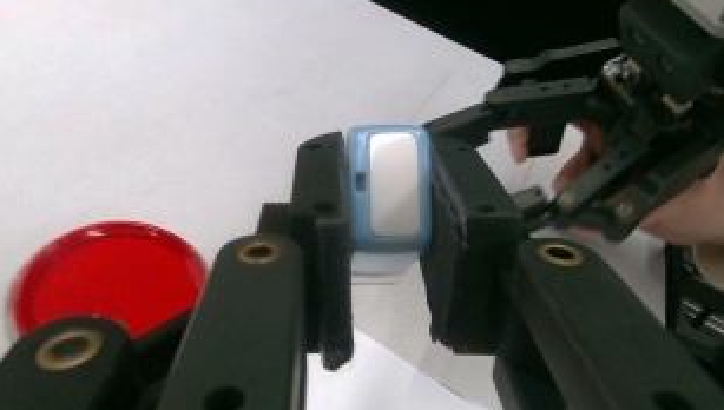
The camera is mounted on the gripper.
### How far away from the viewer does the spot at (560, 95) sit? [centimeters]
24.7 centimeters

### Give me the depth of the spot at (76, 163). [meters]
0.266 meters

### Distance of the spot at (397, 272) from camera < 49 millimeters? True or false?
false

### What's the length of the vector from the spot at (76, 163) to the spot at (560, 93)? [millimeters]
247 millimeters

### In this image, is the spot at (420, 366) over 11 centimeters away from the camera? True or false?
true

